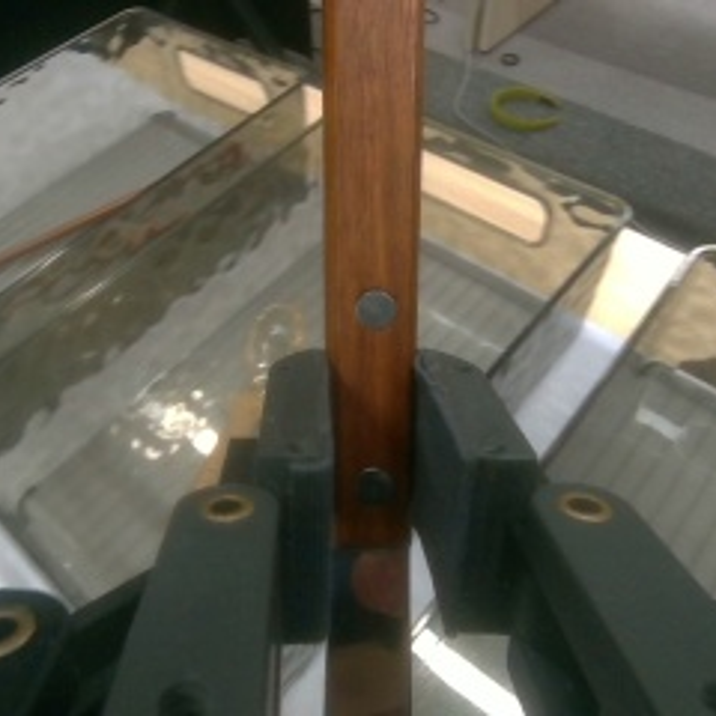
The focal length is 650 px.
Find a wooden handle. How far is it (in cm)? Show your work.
Location: (371, 76)
Edges: (326, 272), (416, 272)
Size in pixels = 416 - 326 = 90 px
True size ≈ 1.2 cm
Distance from the camera = focal length * true size / size in pixels = 650 * 1.2 / 90 = 8.7 cm
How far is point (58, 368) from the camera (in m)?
0.28
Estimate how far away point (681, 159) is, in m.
1.47
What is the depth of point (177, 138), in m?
0.46
